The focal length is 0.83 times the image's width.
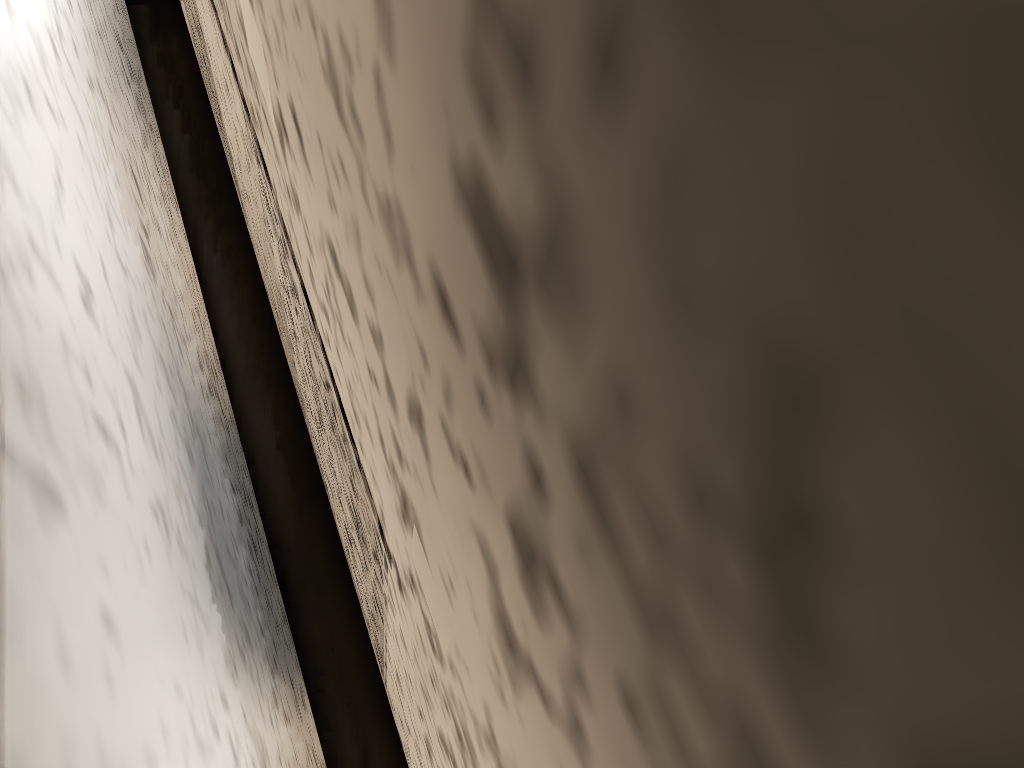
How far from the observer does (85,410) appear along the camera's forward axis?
334mm

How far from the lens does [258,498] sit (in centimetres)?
151.4

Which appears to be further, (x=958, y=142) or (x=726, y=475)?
(x=726, y=475)

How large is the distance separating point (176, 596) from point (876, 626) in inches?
15.60

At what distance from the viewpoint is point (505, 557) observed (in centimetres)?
25.2

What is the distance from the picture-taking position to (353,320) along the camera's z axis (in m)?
0.452

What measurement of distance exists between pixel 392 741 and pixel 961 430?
4.706ft

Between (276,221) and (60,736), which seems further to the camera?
(276,221)

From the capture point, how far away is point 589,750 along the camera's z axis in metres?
0.219

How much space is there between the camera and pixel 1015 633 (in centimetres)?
7.1

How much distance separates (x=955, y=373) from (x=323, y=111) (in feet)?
1.074

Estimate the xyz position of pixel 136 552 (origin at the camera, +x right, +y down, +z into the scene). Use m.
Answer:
(-0.156, 0.070, 0.354)

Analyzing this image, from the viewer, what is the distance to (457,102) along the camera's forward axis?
0.582 feet

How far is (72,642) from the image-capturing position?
0.769ft

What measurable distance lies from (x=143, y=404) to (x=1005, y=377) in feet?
1.619

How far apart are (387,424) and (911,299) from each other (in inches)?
14.77

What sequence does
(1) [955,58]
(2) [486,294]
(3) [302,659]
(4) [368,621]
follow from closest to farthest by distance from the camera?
(1) [955,58]
(2) [486,294]
(4) [368,621]
(3) [302,659]

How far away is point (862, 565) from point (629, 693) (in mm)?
97

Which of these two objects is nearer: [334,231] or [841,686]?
[841,686]

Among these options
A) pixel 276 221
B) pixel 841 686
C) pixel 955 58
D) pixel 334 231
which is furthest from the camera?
pixel 276 221

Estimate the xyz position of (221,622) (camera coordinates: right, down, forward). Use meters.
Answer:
(-0.192, 0.157, 0.563)

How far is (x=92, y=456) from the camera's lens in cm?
32.3

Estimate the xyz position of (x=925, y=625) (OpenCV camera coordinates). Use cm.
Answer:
(4.0, 2.3, 8.2)
